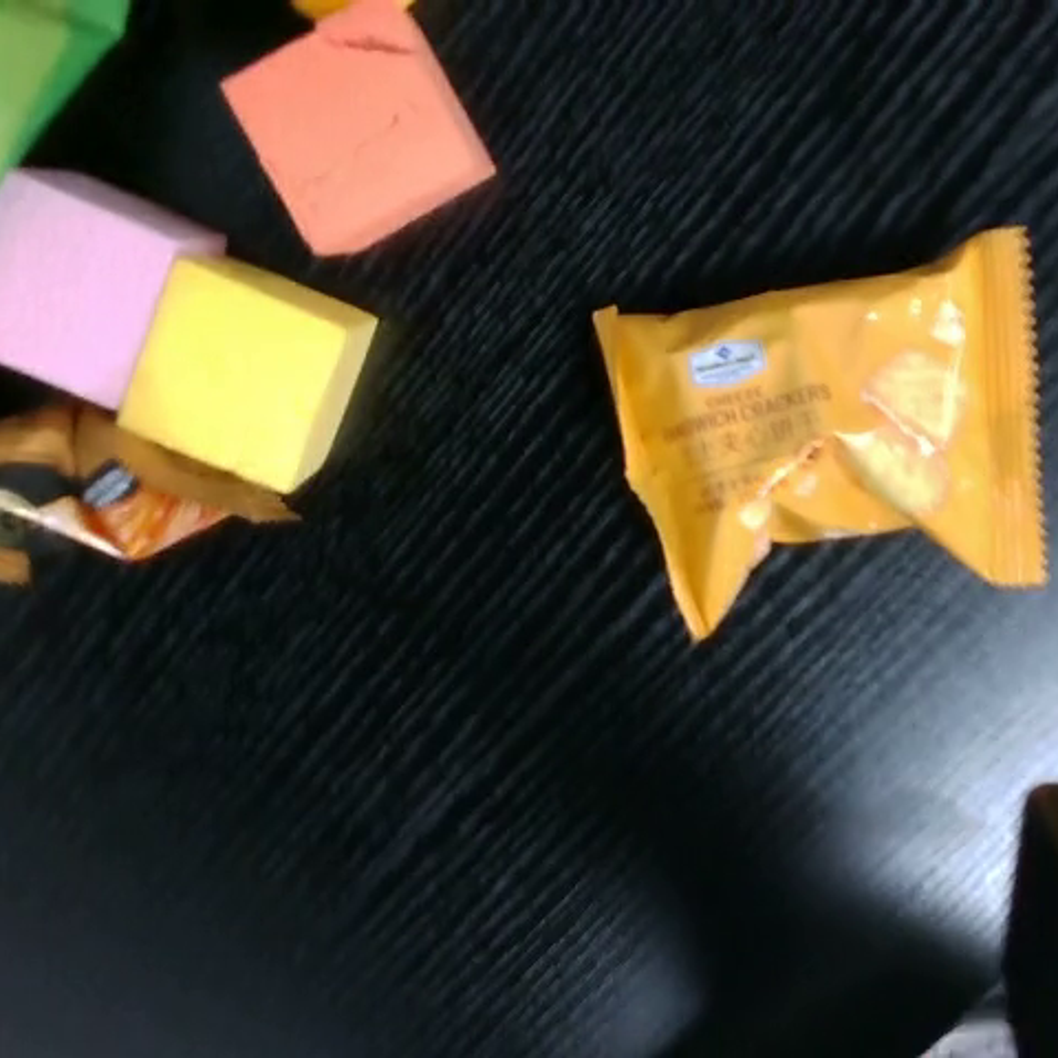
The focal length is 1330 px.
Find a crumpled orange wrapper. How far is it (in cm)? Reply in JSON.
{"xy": [40, 497], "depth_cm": 26.9}
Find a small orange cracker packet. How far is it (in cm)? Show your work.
Location: (825, 430)
Opposite edges: (631, 485), (1035, 403)
Apparent size = √((1035 - 631)² + (485 - 403)²) = 412 px
True size ≈ 8.1 cm
Depth = focal length · true size / apparent size = 1330 · 8.1 / 412 = 26.1 cm
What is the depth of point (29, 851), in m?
0.32
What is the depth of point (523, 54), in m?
0.27
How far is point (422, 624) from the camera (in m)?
0.30
